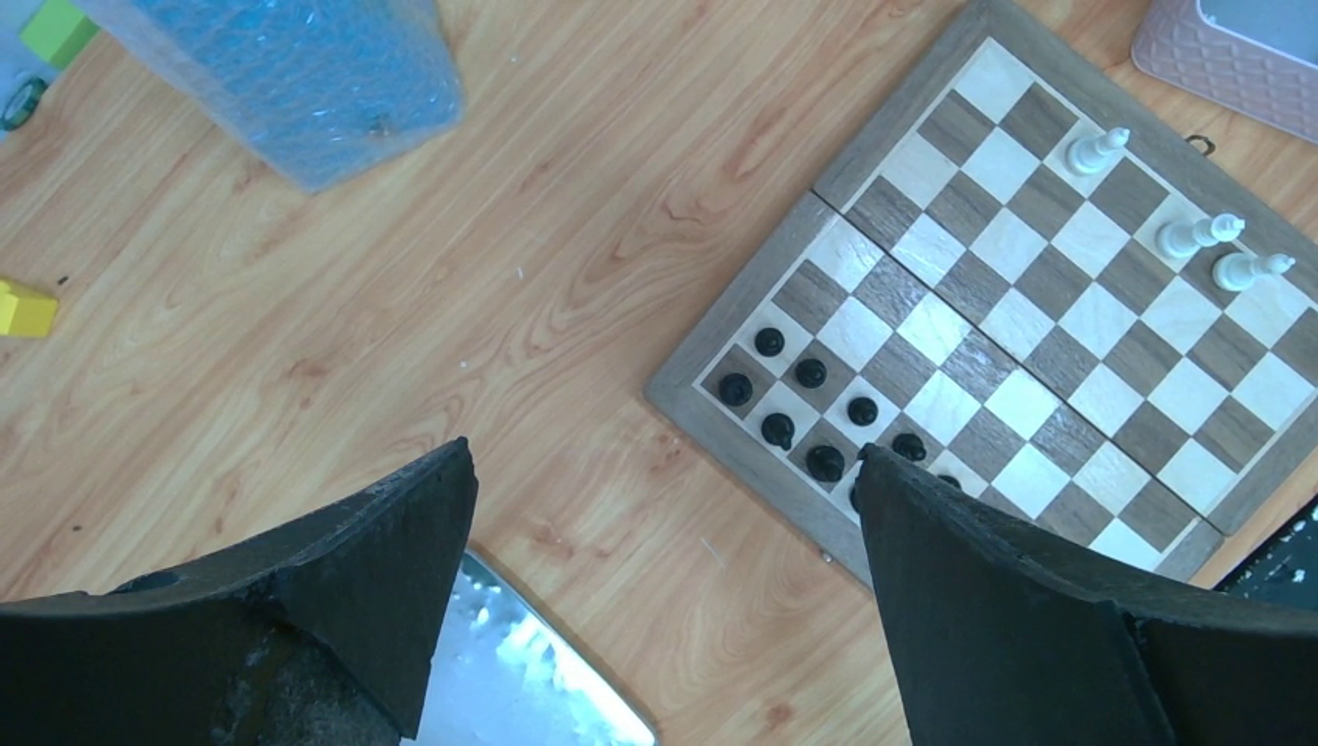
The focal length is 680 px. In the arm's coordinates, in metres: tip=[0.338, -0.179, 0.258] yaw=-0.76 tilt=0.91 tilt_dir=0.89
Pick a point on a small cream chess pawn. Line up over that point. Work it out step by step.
Small cream chess pawn: pixel (1188, 237)
Where the gripper would land: (706, 417)
Offset right in the image ≈ 0.244 m
Offset up in the image ≈ 0.096 m
Image right, in the arm's axes = (cos(yaw), sin(yaw)) = (cos(-0.76), sin(-0.76)) = (0.725, -0.689)
Image up, in the arm's axes = (-sin(yaw), cos(yaw)) = (0.689, 0.725)
Move = offset right * image right + offset up * image up = 0.244 * (0.725, -0.689) + 0.096 * (0.689, 0.725) = (0.243, -0.099) m
Goal = tip + move = (0.338, -0.179) + (0.243, -0.099) = (0.581, -0.278) m
Length of the move = sqrt(0.243^2 + (-0.099)^2) = 0.262 m
Lined up to begin with (within 0.02 m)? 0.262 >= 0.02, so no
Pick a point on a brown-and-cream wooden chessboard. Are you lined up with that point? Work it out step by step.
Brown-and-cream wooden chessboard: pixel (1096, 384)
Where the gripper would land: (706, 417)
Offset right in the image ≈ 0.206 m
Offset up in the image ≈ 0.021 m
Image right, in the arm's axes = (cos(yaw), sin(yaw)) = (cos(-0.76), sin(-0.76)) = (0.725, -0.689)
Image up, in the arm's axes = (-sin(yaw), cos(yaw)) = (0.689, 0.725)
Move = offset right * image right + offset up * image up = 0.206 * (0.725, -0.689) + 0.021 * (0.689, 0.725) = (0.164, -0.127) m
Goal = tip + move = (0.338, -0.179) + (0.164, -0.127) = (0.502, -0.306) m
Length of the move = sqrt(0.164^2 + (-0.127)^2) = 0.207 m
Lined up (within 0.02 m)? 0.207 >= 0.02, so no
